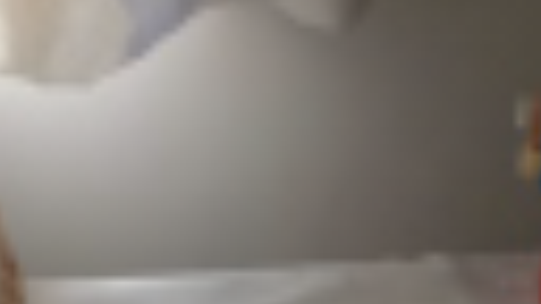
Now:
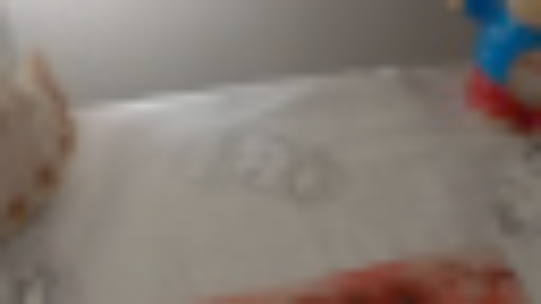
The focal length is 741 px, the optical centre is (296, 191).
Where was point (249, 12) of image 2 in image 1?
[269, 183]
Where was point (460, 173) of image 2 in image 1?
out of view
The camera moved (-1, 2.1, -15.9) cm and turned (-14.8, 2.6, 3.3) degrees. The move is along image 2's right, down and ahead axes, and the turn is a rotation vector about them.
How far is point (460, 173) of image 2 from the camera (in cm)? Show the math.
Match in image 1: out of view, so can't triangulate
Depth by eye ≈ 59.1 cm
